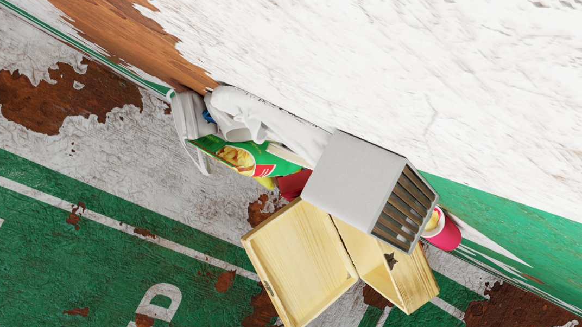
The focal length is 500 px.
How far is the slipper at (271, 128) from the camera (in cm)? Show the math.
Edges: (210, 96), (323, 152)
Physical size across the line of sight ≈ 21.7 cm
Apparent size = √((323 - 210)² + (152 - 96)²) = 126 px
Distance from the camera = focal length × physical size / apparent size = 500 × 21.7 / 126 = 86.1 cm
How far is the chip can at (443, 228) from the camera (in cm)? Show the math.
Edges: (427, 221), (461, 240)
Physical size across the line of sight ≈ 8.5 cm
Apparent size = √((461 - 427)² + (240 - 221)²) = 39 px
Distance from the camera = focal length × physical size / apparent size = 500 × 8.5 / 39 = 109.0 cm
